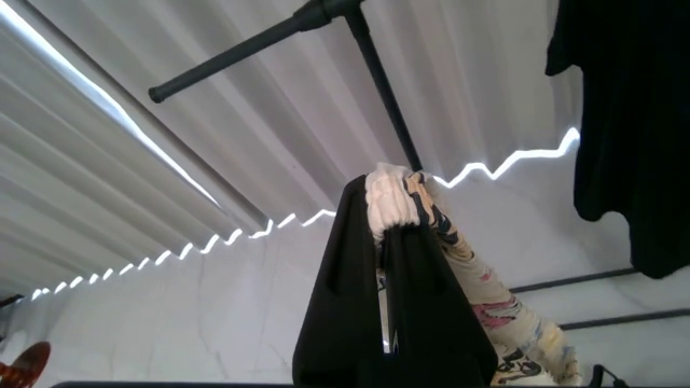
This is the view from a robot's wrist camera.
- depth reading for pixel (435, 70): 1.14 m.
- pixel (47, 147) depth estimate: 1.47 m.
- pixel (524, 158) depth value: 1.40 m.
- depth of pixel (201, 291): 1.81 m.
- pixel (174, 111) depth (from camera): 1.29 m.
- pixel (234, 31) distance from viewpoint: 1.07 m.
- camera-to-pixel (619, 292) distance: 1.05 m.
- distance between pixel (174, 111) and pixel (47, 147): 0.65 m.
